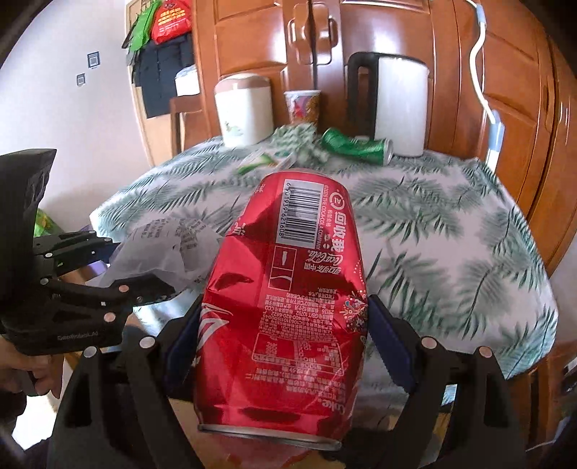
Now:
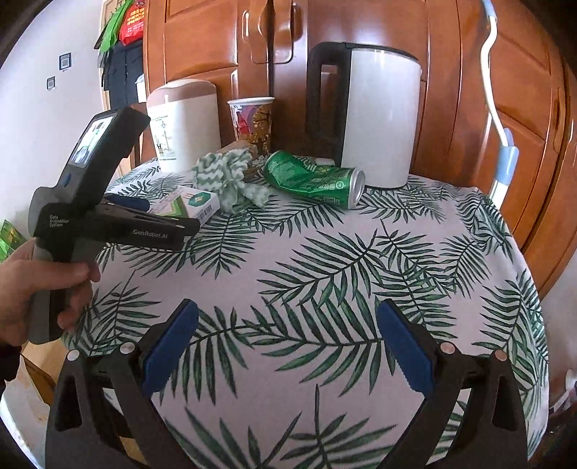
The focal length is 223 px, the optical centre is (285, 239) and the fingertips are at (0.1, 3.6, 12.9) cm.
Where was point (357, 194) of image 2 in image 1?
[388, 157]
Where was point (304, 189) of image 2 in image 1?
[353, 152]
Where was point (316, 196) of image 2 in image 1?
[362, 156]
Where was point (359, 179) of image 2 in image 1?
[389, 145]
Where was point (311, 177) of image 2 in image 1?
[356, 145]
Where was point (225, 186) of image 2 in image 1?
[299, 147]
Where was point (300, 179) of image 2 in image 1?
[349, 147]
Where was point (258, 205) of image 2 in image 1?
[322, 161]
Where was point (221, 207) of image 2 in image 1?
[296, 161]
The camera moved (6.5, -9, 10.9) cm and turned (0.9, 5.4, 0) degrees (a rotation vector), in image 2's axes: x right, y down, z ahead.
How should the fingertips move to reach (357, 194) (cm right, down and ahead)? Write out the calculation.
Same point in image 1: (388, 157)
Lens distortion: too large to triangulate
Depth ≈ 26.7 cm
Right of the camera ≈ 9.1 cm
Down from the camera ≈ -5.6 cm
Offset = (right, down, depth) − fingertips = (9.1, -5.6, 26.7) − (0.1, 3.6, 12.9) = (9.0, -9.2, 13.8) cm
Between the fingers? no
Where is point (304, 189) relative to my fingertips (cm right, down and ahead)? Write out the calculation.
Same point in image 1: (353, 152)
Lens distortion: too large to triangulate
Depth ≈ 27.3 cm
Right of the camera = (x − centre x) × depth ÷ focal length = (304 − 285) × 27.3 ÷ 223 = 2.3 cm
Down from the camera = (y − centre y) × depth ÷ focal length = (189 − 239) × 27.3 ÷ 223 = -6.1 cm
Offset = (right, down, depth) − fingertips = (2.3, -6.1, 27.3) − (0.1, 3.6, 12.9) = (2.2, -9.7, 14.4) cm
Between the fingers? no
